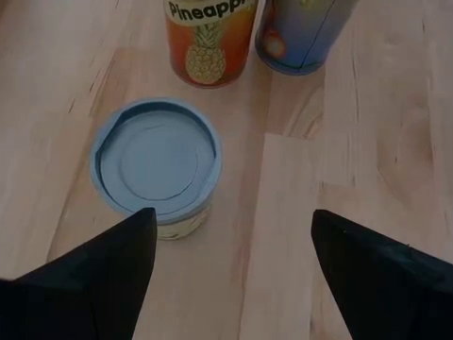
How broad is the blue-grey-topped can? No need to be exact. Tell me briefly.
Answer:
Probably around 6 centimeters.
